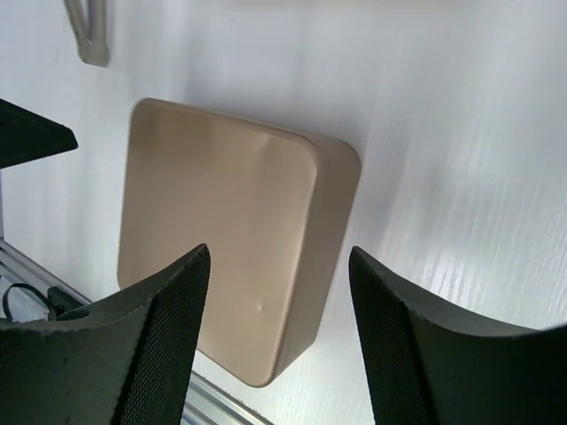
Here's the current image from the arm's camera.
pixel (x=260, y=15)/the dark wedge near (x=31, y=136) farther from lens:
pixel (x=260, y=15)
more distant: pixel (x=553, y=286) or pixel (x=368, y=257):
pixel (x=553, y=286)
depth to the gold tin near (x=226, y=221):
23.7 cm
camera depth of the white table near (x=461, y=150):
21.4 cm
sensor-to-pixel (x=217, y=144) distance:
23.2 cm
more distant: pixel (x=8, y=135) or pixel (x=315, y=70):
pixel (x=315, y=70)
